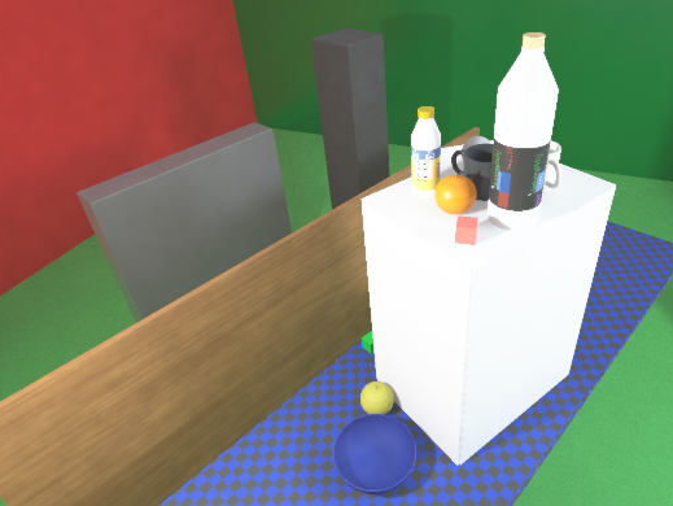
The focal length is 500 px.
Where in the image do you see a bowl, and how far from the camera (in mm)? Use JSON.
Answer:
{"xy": [375, 453], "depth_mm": 1133}

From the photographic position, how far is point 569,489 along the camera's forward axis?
5.560 ft

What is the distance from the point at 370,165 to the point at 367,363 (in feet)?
3.77

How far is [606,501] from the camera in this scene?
5.411 ft

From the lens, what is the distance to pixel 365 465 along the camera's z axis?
1.11 m

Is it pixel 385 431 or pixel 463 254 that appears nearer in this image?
pixel 463 254

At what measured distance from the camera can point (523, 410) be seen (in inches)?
46.01

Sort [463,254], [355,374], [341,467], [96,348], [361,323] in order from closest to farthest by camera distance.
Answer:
[463,254] → [341,467] → [96,348] → [355,374] → [361,323]

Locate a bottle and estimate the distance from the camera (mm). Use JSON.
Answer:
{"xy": [425, 153], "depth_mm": 900}

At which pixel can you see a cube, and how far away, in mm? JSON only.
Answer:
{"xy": [466, 230], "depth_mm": 807}

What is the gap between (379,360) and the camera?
1.22 m

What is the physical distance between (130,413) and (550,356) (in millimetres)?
1050

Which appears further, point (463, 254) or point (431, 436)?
point (431, 436)

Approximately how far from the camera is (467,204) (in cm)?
86.1

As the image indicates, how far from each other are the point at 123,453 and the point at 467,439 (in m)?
0.90

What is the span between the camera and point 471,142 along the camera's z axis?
0.99 meters

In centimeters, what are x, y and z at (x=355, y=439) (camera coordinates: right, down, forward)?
(4.7, 42.4, 115.0)

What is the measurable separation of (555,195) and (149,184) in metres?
1.50

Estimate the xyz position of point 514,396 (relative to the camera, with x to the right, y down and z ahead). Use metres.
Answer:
(0.396, 0.318, 1.095)

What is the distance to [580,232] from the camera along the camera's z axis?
0.92 m
